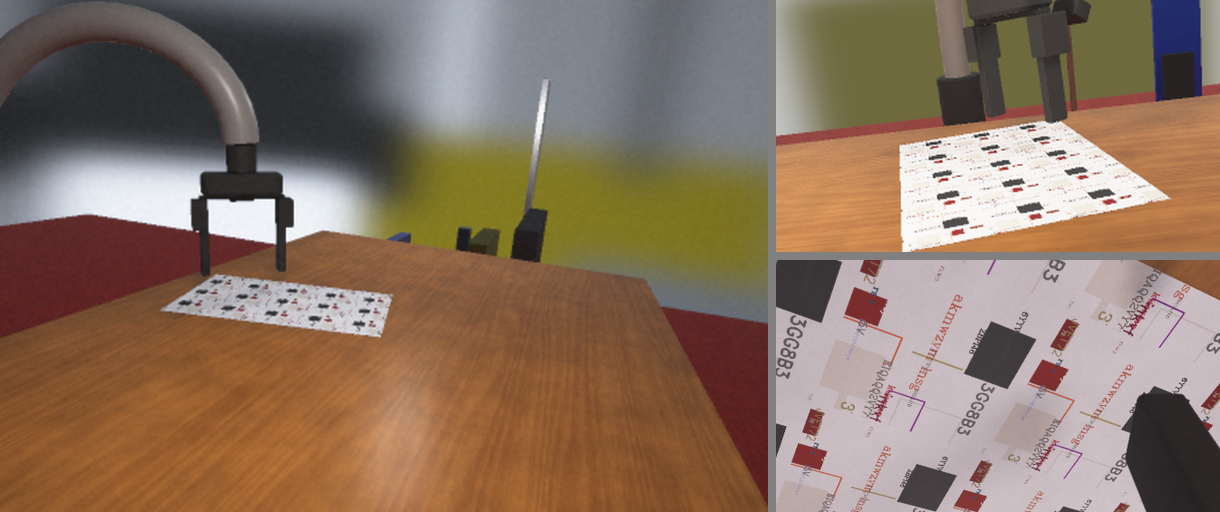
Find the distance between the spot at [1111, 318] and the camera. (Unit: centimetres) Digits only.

14.3

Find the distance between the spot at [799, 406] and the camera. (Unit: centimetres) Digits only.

14.9

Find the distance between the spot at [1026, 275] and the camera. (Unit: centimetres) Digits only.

13.2

